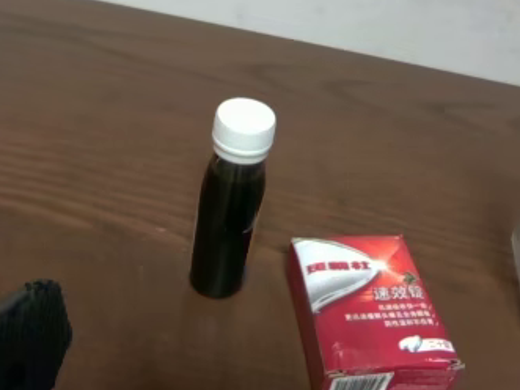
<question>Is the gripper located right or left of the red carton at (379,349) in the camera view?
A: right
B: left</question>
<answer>B: left</answer>
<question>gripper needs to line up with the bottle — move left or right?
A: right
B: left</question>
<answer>B: left</answer>
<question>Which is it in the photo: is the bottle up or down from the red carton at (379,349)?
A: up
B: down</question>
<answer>A: up</answer>
